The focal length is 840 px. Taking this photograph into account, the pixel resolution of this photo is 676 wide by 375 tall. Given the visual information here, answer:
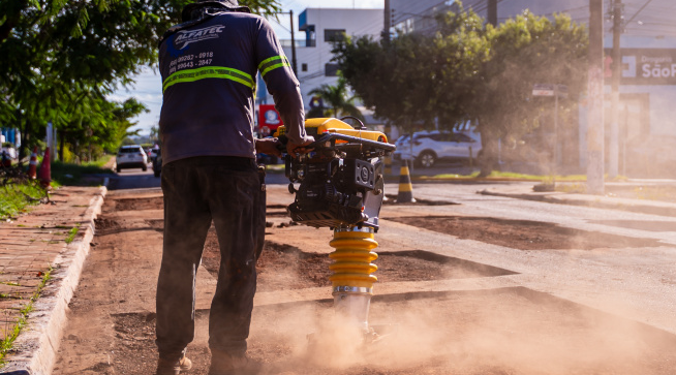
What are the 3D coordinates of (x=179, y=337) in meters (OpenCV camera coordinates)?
(-0.70, 0.67, 3.91)

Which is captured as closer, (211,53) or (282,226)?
(211,53)

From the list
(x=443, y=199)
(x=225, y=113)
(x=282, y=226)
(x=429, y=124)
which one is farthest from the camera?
(x=429, y=124)

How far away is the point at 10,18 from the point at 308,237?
885cm

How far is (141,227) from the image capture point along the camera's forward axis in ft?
38.1

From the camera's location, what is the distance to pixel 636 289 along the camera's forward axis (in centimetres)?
588

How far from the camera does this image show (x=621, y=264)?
7169mm

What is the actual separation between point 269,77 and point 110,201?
48.5 feet

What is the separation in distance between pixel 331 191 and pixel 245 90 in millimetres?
603

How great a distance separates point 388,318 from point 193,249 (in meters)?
1.48

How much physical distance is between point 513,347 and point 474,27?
100 ft

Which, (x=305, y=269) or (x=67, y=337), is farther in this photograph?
(x=305, y=269)

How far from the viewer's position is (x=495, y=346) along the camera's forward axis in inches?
164

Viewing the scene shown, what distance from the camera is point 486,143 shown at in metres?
31.8

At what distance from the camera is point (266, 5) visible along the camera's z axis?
1931cm

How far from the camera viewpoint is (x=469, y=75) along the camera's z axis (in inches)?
1212

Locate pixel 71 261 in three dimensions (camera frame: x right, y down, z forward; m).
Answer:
(-2.12, 0.60, 7.13)

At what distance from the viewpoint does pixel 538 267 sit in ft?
23.1

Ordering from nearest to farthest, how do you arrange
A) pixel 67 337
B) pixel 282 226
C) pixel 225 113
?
pixel 225 113, pixel 67 337, pixel 282 226

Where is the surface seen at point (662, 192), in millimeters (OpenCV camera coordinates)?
(6935, 115, 17322)

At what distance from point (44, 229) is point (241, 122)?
676cm

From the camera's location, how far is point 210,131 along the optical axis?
3.80 metres
